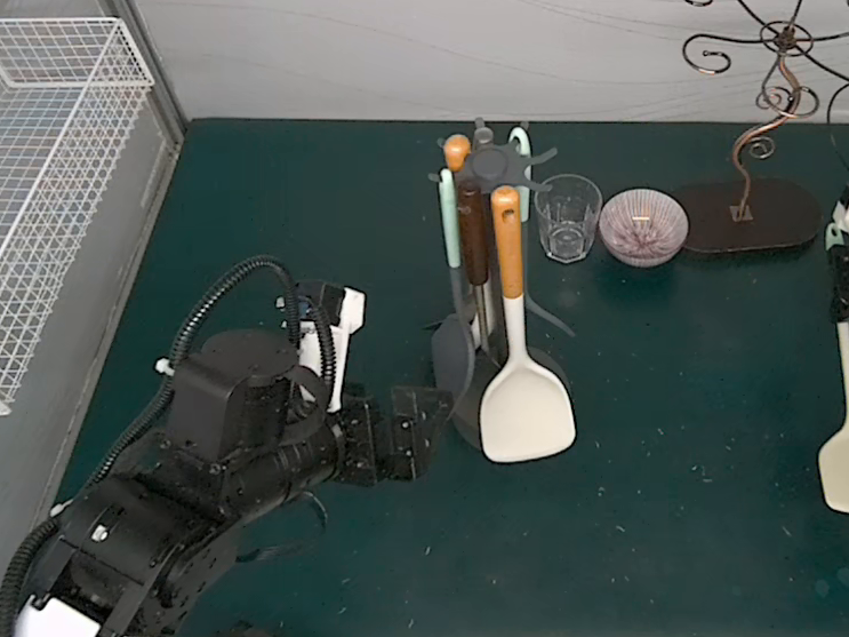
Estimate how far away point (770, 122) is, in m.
0.982
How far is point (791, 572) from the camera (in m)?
0.840
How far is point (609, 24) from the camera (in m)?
1.158
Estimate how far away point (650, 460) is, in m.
0.918
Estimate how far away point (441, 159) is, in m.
0.659
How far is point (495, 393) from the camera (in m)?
0.805
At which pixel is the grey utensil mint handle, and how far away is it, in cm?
(453, 334), 88.5 cm
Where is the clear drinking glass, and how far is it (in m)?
(566, 204), 1.085 m
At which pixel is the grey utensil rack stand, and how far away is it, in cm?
(495, 166), 64.8 cm
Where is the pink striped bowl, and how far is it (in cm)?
(643, 227), 110.1 cm
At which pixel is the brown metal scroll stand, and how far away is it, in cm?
(742, 214), 111.1 cm
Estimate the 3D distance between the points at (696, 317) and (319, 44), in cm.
62.8
